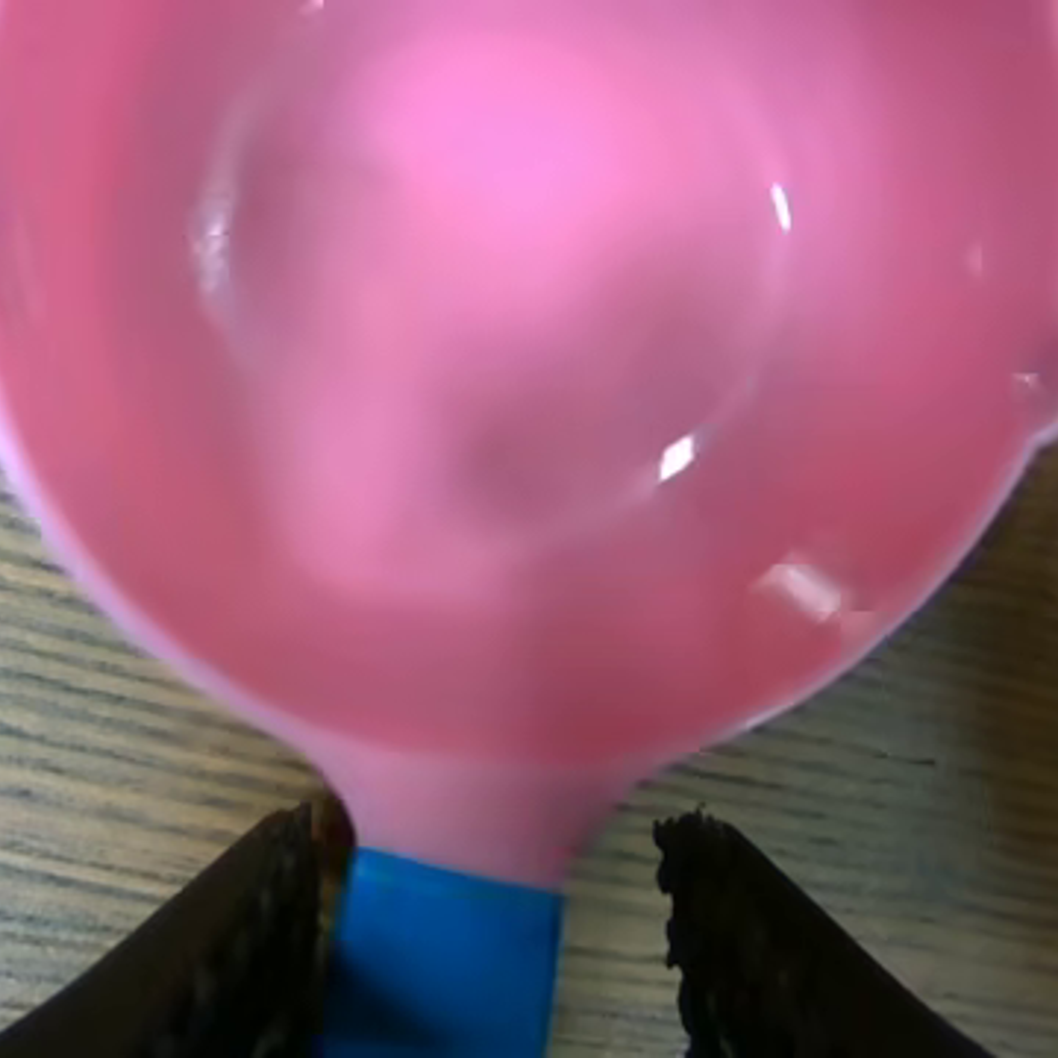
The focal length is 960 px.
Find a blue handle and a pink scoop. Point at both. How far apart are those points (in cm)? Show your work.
Blue handle: pixel (442, 968), depth: about 7.3 cm
Pink scoop: pixel (533, 342), depth: about 9.1 cm
Gap across the image: about 5.2 cm
Depth gap = 9.1 - 7.3 = 1.8 cm
Total distance = sqrt(gap across the image^2 + depth gap^2) = sqrt(5.2^2 + 1.8^2) = 5.5 cm
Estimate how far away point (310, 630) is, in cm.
7.8
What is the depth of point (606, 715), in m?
0.08
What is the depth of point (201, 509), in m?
0.08
